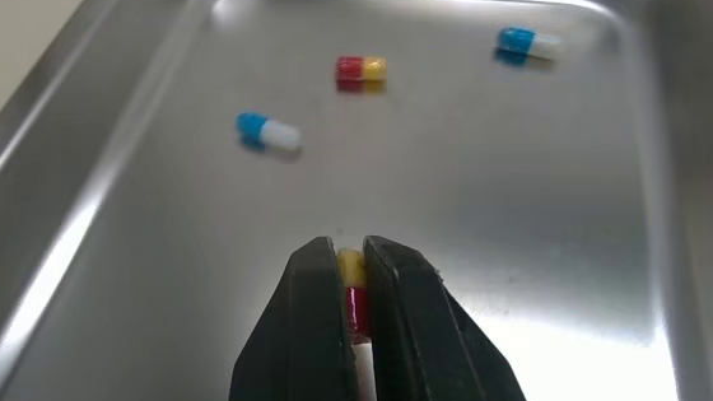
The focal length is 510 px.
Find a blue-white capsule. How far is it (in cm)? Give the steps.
Position in the image: (516, 40)
Edge pixels: (498, 37), (560, 49)
Apparent span = sqrt((560 - 498)**2 + (49 - 37)**2) = 63 px
Real span ~ 2.2 cm
Depth = focal length * real span / apparent span = 510 * 2.2 / 63 = 17.8 cm
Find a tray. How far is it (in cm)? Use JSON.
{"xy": [89, 275], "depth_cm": 14.1}
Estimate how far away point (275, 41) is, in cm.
19.0
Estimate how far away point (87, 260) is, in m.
0.145
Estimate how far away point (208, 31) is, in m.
0.197
